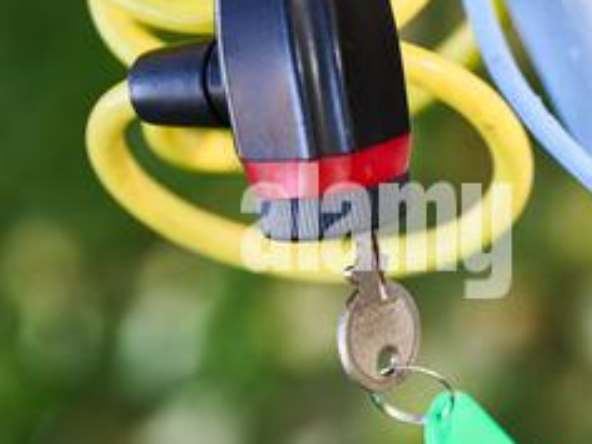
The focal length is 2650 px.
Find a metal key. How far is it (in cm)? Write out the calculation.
Location: (377, 324)
Endpoints: (372, 237), (382, 390)
Span in pixels = sqrt((382 - 372)**2 + (390 - 237)**2) = 153 px
Actual span ~ 3.9 cm
Depth = focal length * actual span / span in pixels = 2650 * 3.9 / 153 = 67.5 cm
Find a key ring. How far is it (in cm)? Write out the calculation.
Location: (412, 415)
Endpoints: (377, 407), (447, 380)
Span in pixels = sqrt((447 - 377)**2 + (407 - 380)**2) = 75 px
Actual span ~ 1.9 cm
Depth = focal length * actual span / span in pixels = 2650 * 1.9 / 75 = 67.1 cm
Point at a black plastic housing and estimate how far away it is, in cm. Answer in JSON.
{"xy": [304, 23], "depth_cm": 61.4}
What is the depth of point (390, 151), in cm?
63.2
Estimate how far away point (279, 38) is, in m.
0.614
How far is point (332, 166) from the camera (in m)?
0.623
